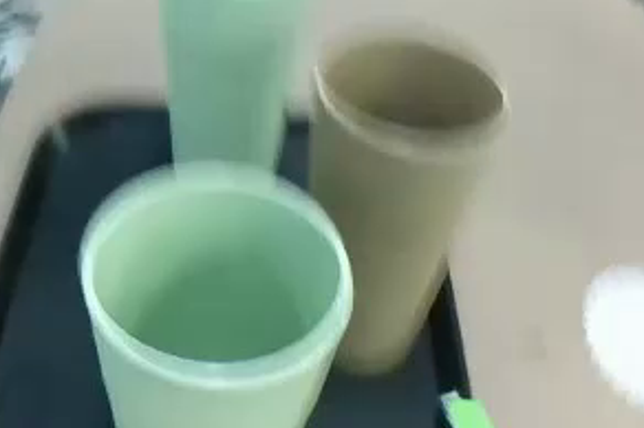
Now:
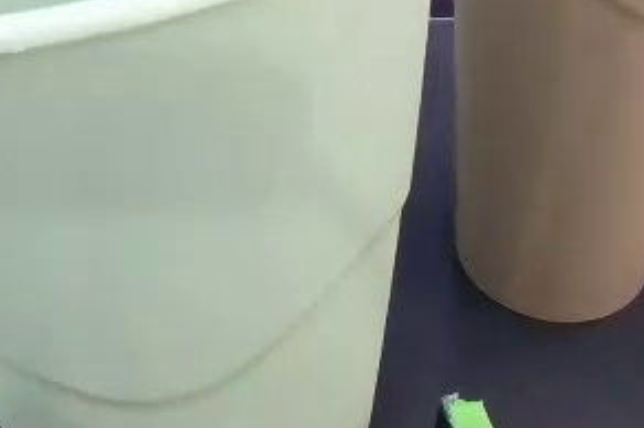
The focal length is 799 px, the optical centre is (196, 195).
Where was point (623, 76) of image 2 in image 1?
[399, 262]
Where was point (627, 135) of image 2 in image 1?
[400, 285]
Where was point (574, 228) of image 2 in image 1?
[371, 322]
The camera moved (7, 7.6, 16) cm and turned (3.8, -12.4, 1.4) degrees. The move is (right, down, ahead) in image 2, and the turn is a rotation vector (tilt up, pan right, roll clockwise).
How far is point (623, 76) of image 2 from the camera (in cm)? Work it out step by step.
Same point in image 1: (399, 262)
Lens distortion: too large to triangulate
Estimated depth ~ 15.9 cm
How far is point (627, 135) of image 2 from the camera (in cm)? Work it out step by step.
Same point in image 1: (400, 285)
Lens distortion: too large to triangulate
Estimated depth ~ 17.0 cm
